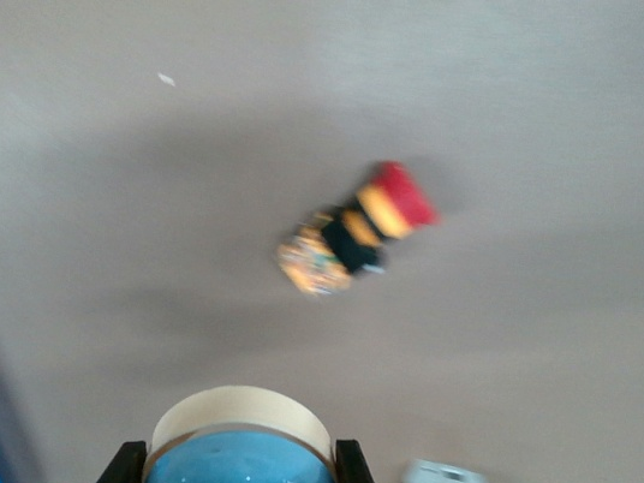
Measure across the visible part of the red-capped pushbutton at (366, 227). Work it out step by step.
True size ≈ 7.9 cm
Edges: (293, 284), (419, 186)
Apparent size = √((419 - 293)² + (284 - 186)²) = 160 px
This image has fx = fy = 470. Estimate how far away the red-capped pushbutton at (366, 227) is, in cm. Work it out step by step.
Depth = focal length · true size / apparent size = 470 · 7.9 / 160 = 23.2 cm
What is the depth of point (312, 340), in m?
0.289
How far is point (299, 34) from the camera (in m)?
0.226
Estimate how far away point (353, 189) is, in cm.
25.1
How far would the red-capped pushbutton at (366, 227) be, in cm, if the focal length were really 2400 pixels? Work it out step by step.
Depth = focal length · true size / apparent size = 2400 · 7.9 / 160 = 118.5 cm
